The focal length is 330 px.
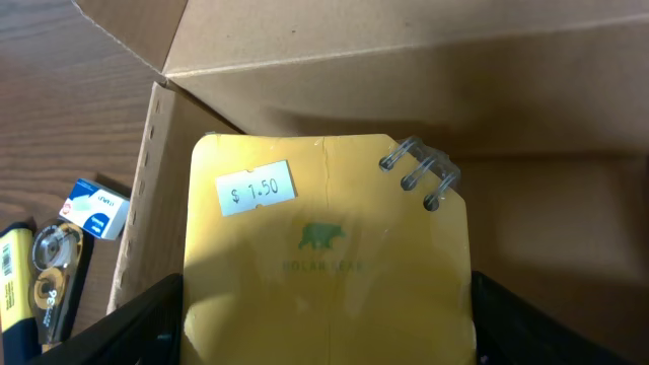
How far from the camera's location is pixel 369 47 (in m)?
0.10

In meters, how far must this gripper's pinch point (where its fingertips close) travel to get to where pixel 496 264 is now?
0.10

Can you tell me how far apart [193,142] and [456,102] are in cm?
9.9

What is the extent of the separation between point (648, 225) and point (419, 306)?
13.5cm

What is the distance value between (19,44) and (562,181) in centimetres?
50.7

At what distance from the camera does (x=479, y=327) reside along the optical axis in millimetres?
74

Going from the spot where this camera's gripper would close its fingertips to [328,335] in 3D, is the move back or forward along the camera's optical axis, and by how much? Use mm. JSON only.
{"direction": "back", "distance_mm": 17}

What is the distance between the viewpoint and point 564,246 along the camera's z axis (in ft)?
0.49

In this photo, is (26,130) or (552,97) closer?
(552,97)

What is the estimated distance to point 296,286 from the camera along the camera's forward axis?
8.1 centimetres

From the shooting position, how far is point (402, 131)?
5.59 inches

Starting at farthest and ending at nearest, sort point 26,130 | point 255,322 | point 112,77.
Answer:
point 26,130
point 112,77
point 255,322

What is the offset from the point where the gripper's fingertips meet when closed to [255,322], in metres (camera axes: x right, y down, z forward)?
(-0.016, 0.000, -0.015)

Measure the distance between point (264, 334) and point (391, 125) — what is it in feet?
0.31

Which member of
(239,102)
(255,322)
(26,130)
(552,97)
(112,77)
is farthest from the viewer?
(26,130)

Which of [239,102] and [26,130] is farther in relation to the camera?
[26,130]

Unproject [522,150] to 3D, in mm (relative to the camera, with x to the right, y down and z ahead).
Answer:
(92, -14, 150)

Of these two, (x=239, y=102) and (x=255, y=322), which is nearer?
(x=255, y=322)

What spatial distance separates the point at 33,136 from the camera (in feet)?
1.00

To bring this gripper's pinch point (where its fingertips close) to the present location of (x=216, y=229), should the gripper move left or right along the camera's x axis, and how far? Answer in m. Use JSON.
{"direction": "left", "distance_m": 0.028}

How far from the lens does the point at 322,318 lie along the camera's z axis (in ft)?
0.26

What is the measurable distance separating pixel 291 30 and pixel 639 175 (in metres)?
0.16

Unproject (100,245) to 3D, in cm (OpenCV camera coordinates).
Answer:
(-16.4, 4.8, 24.2)

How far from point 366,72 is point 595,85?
70 mm

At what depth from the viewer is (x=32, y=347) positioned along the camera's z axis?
0.739 feet

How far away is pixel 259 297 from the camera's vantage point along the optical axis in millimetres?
81

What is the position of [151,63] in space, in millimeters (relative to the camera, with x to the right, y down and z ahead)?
(-59, -41, 114)
